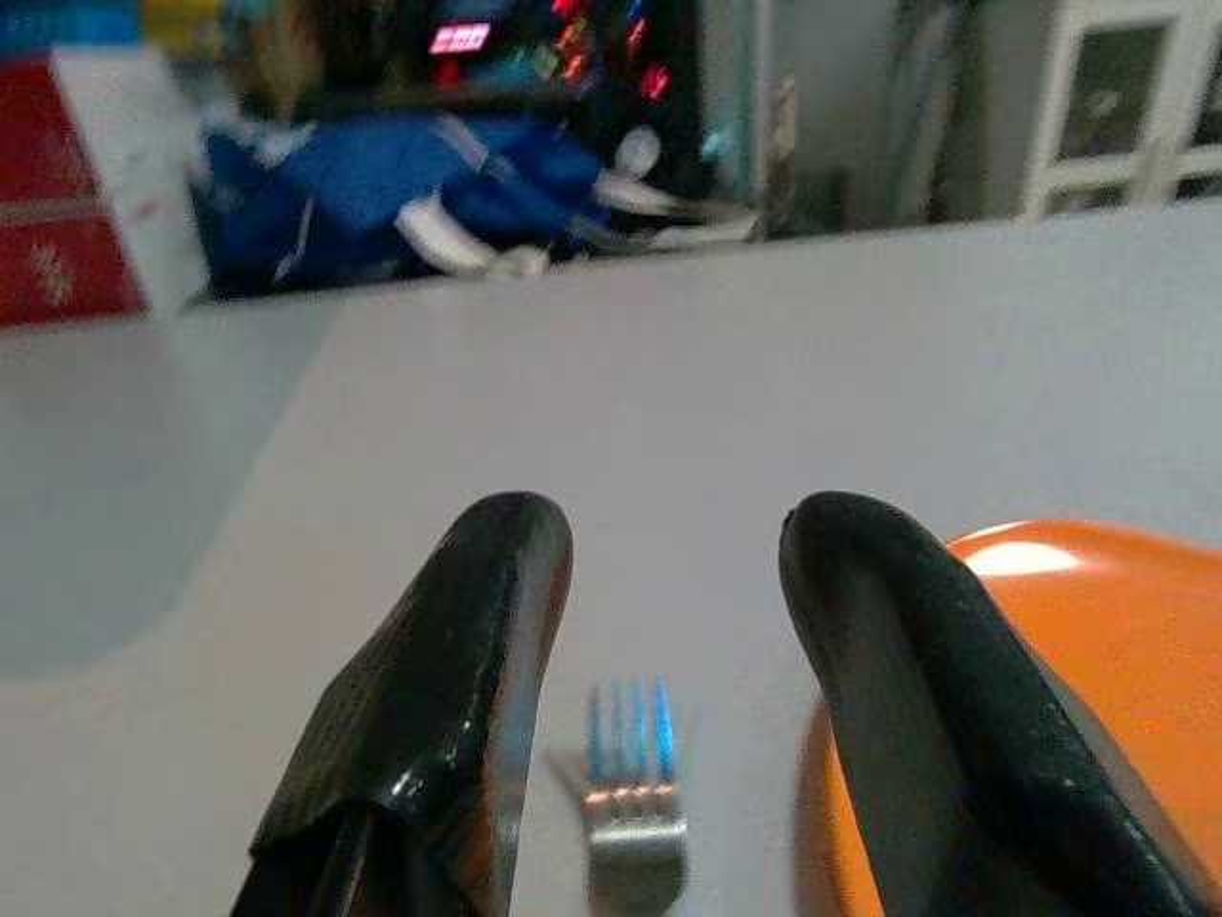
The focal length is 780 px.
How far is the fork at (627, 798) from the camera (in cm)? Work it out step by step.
True size ≈ 2.6 cm
Edge pixels: (582, 803), (677, 793)
Size in the image = √((677 - 582)² + (803 - 793)²) = 96 px
Depth = focal length · true size / size in the image = 780 · 2.6 / 96 = 21.1 cm
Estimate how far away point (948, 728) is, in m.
0.062
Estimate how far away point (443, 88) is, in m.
0.965
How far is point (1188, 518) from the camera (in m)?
0.301
